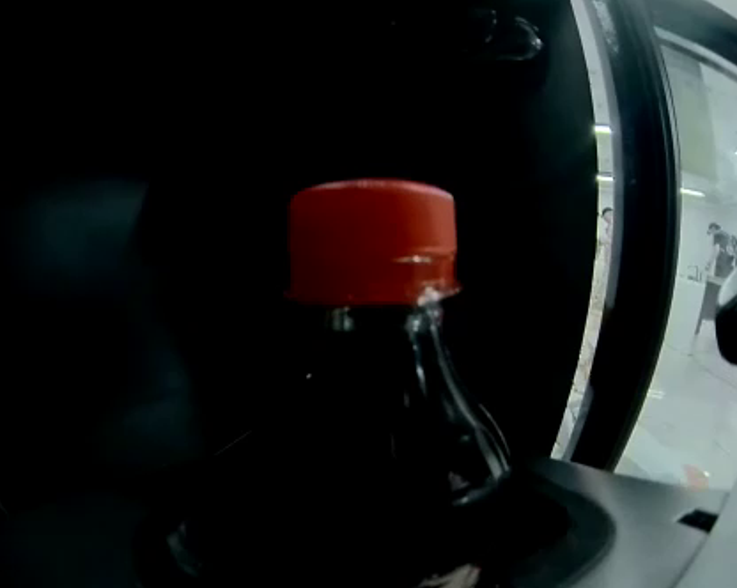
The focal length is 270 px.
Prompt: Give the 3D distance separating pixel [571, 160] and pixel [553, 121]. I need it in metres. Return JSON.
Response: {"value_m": 0.025}

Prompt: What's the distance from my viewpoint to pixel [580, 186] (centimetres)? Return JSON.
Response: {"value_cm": 13.2}

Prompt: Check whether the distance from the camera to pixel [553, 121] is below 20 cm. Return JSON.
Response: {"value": true}

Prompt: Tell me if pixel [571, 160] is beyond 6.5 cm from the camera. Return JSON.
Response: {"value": true}

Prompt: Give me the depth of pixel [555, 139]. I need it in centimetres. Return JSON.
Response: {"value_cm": 12.8}

